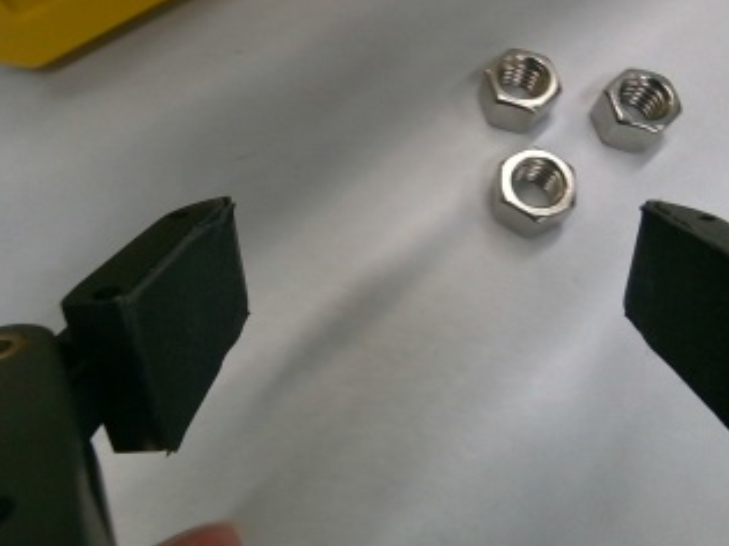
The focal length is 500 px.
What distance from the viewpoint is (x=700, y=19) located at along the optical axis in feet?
0.526

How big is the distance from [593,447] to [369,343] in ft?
0.203

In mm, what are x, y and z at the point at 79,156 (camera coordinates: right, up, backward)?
(-82, 34, -152)

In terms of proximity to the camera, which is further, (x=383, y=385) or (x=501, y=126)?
(x=501, y=126)

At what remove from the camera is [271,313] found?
0.135 meters

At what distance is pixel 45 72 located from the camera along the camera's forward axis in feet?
0.532

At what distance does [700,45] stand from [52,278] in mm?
210

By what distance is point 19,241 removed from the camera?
0.144 m

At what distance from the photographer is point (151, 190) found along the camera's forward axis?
14.8 centimetres

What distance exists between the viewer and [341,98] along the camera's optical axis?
154 mm

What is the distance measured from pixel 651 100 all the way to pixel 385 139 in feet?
0.266

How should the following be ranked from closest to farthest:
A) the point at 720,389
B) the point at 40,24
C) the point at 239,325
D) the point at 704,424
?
1. the point at 720,389
2. the point at 239,325
3. the point at 704,424
4. the point at 40,24

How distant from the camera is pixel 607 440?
0.120 m

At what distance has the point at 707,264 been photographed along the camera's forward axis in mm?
76

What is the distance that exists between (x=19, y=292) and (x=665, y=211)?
15.6 cm

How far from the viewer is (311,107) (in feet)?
0.506

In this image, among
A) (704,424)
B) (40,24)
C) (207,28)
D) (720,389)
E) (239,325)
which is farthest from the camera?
(207,28)

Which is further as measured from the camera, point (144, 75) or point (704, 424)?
point (144, 75)

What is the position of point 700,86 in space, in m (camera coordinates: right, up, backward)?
(0.108, 0.060, -0.152)

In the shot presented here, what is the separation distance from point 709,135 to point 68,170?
192 millimetres

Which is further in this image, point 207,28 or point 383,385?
point 207,28

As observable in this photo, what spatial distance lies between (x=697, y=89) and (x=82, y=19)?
0.186m

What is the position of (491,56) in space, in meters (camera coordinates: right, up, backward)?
(0.041, 0.069, -0.158)
